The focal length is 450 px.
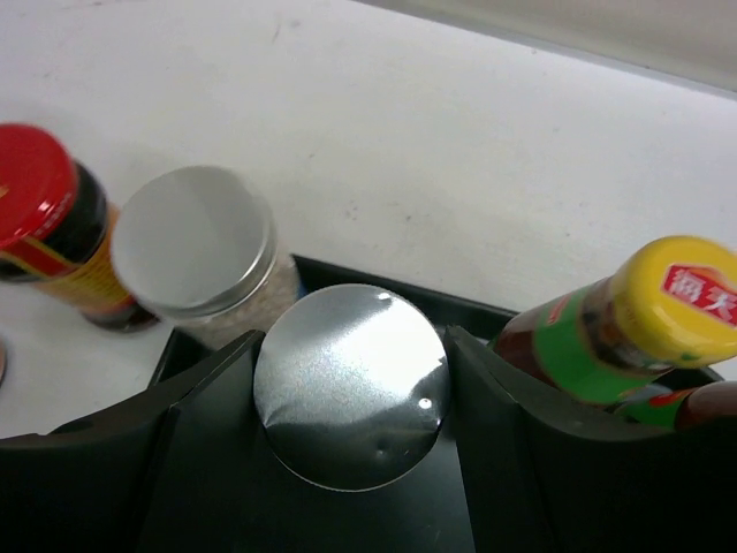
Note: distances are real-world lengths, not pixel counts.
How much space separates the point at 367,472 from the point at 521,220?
259mm

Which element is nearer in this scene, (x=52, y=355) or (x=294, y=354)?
(x=294, y=354)

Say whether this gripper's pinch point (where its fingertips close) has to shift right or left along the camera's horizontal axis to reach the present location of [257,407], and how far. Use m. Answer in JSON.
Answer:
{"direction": "left", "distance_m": 0.026}

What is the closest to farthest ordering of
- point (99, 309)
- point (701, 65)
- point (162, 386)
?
point (162, 386) < point (99, 309) < point (701, 65)

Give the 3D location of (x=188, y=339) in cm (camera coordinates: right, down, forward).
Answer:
(-11.5, 3.7, 28.5)

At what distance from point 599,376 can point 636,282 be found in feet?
0.139

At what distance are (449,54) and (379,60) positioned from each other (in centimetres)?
6.2

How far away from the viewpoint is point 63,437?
0.067 metres

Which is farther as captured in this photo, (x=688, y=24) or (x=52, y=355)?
(x=688, y=24)

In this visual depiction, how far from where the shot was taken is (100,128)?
0.365 metres

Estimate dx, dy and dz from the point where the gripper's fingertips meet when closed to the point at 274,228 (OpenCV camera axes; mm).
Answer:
(-30, -38, 18)

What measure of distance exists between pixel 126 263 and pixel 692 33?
1.531 feet

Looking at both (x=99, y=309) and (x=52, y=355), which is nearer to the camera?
(x=99, y=309)

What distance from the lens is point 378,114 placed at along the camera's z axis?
36.9 centimetres

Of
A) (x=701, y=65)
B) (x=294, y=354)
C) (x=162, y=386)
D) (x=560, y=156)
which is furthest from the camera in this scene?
(x=701, y=65)

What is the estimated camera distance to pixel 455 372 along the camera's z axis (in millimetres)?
133

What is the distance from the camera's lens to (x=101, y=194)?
218 mm

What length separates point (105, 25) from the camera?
40.8 cm

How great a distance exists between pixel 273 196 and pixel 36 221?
173 millimetres

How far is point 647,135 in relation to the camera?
360 mm

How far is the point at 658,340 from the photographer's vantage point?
109mm

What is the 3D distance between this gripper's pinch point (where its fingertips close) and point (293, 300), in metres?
0.068

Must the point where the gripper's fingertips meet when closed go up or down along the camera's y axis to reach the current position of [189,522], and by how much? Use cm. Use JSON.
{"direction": "down", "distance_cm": 2.8}

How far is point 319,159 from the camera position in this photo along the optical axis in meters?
0.353

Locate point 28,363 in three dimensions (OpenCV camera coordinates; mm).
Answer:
(-226, 55, 295)

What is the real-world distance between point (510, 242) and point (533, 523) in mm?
274

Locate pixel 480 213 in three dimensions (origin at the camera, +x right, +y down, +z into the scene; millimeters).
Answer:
(81, -49, 334)
